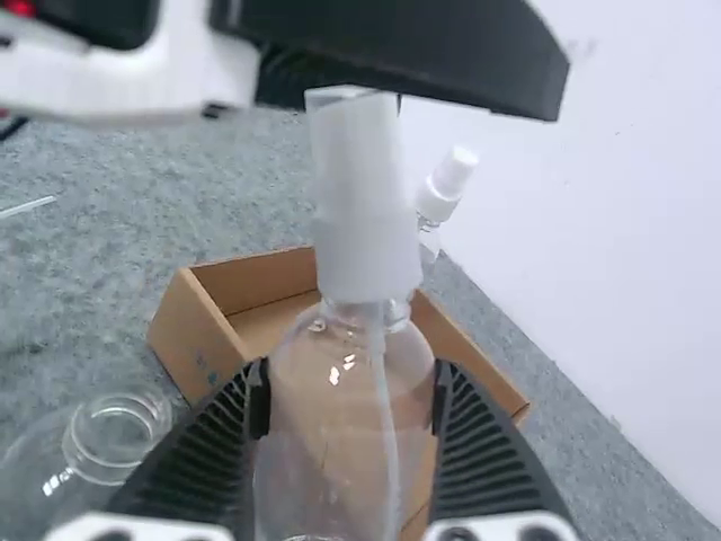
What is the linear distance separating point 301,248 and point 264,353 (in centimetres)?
6.5

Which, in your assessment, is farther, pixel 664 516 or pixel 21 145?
pixel 664 516

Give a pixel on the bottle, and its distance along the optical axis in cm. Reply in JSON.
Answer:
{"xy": [344, 452], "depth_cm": 11.4}

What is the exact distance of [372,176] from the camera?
0.300 feet

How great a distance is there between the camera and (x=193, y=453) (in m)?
0.09

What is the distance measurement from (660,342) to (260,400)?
1.398 ft

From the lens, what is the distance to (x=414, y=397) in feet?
0.38

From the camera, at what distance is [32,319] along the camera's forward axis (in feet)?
0.76

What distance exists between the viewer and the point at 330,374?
0.11 m

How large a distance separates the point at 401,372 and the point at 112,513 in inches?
2.35

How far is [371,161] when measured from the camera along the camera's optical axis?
91 mm

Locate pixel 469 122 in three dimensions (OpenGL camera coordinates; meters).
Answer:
(0.095, 0.145, -0.493)

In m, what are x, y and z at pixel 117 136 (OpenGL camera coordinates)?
(-0.178, 0.095, -0.359)

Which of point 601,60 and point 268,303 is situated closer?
point 268,303

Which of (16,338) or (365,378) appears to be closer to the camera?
(365,378)

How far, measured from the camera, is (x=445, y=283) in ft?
1.55

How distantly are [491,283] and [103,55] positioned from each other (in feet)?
1.55

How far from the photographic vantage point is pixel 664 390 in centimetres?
44.3
